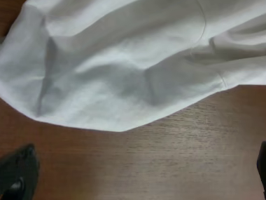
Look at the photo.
To line up with the shirt seen at <170, 38>, the gripper must shift right.
The distance between the camera and the shirt seen at <170, 38> comes out to one hundred seventy-nine millimetres.
To line the gripper up with the shirt seen at <170, 38> in its own frame, it must move eighteen millimetres up.
